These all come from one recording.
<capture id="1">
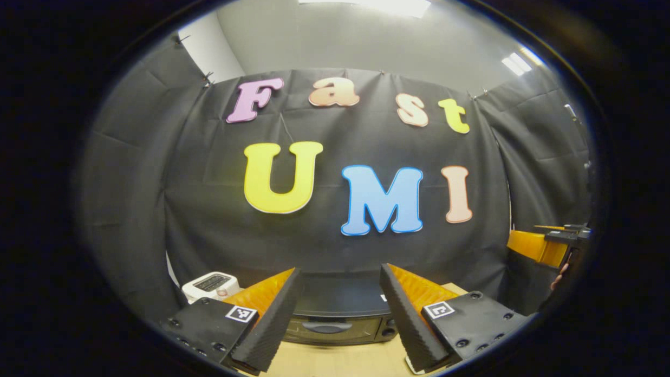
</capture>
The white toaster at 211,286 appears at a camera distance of 38.6 cm.
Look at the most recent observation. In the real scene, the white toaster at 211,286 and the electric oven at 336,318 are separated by 43.4 cm, point to point.
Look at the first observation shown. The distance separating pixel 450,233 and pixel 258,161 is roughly 98.7 cm.
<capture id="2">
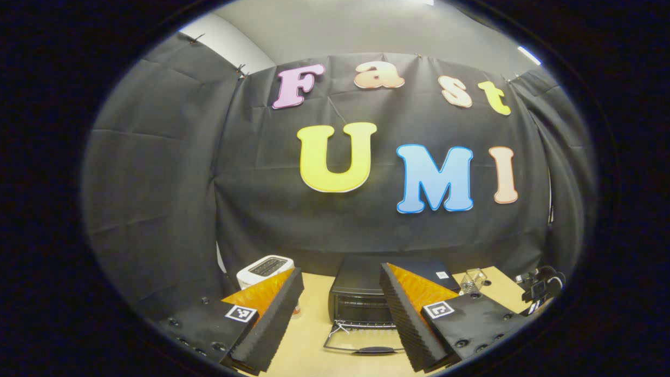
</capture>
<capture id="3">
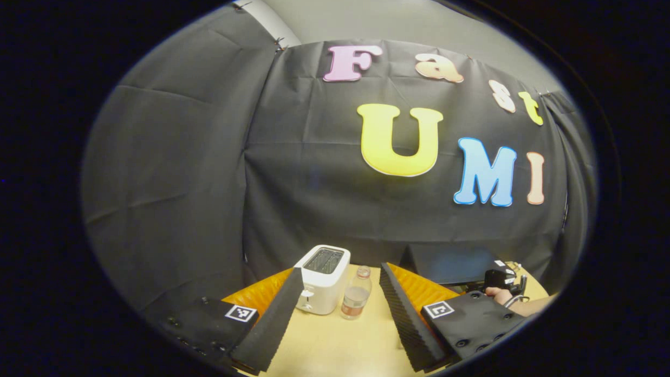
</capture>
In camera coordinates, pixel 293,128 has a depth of 72.7 cm.
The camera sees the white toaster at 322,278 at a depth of 37.6 cm.
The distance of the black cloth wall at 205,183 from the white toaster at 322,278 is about 57.2 cm.
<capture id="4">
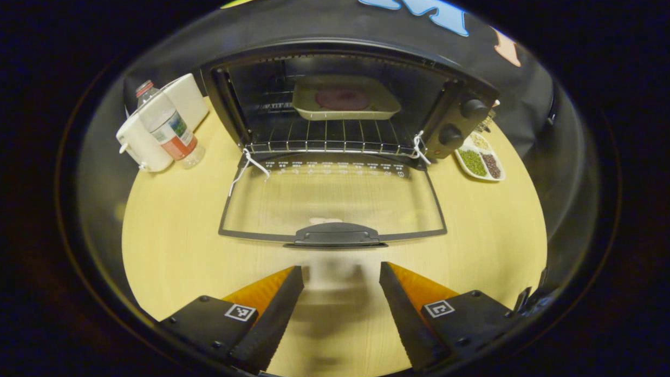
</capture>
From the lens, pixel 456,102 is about 14.8 cm away.
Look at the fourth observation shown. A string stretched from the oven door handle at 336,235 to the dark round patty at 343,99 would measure 21.3 cm.
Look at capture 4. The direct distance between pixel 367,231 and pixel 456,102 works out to 21.1 cm.
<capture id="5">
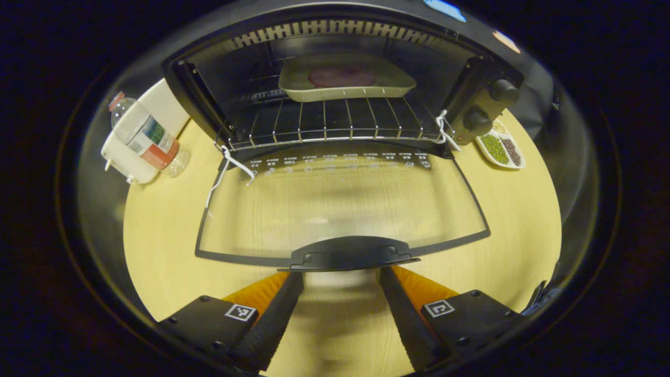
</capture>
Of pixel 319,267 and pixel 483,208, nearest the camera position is pixel 319,267.
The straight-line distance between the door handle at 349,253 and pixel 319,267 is 2.6 cm.
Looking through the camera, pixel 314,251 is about 12.5 cm away.
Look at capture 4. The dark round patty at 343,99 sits 22.7 cm from the camera.
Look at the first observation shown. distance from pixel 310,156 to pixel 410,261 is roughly 70.1 cm
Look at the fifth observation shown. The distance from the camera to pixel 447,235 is 16.9 cm.
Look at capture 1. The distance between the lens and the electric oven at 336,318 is 30.7 cm.
